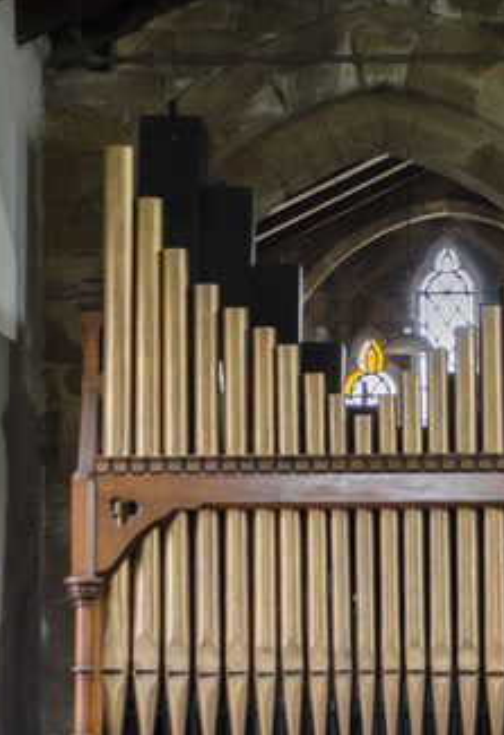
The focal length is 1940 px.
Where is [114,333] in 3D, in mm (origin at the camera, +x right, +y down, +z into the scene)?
(-457, -111, 6478)

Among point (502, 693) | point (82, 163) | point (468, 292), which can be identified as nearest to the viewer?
point (502, 693)

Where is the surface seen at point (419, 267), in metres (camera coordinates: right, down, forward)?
(1.53, -0.91, 17.76)

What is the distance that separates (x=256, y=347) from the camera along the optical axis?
6410 millimetres

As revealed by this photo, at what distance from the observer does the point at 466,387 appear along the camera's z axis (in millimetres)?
6349

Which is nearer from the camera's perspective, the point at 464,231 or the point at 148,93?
the point at 148,93

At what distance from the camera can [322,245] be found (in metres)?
16.4

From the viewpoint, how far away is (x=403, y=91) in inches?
336

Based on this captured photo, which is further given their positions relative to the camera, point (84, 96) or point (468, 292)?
point (468, 292)

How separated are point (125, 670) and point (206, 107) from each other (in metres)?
3.05

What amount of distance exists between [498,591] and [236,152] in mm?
2933

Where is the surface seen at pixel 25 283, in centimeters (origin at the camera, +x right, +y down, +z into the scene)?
(-92, -34, 799)

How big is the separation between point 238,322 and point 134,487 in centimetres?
65

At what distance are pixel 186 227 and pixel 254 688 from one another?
161cm

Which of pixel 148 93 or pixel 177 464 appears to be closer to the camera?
pixel 177 464

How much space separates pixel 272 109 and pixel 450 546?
110 inches

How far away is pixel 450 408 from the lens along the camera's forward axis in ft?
21.0

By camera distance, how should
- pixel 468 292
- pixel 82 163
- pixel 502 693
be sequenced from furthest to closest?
pixel 468 292, pixel 82 163, pixel 502 693

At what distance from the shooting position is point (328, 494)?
20.5ft

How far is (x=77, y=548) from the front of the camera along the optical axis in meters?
6.24

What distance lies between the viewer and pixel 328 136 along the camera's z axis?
8742 millimetres

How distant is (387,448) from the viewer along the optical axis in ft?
20.8

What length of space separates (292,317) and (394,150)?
2.37 metres
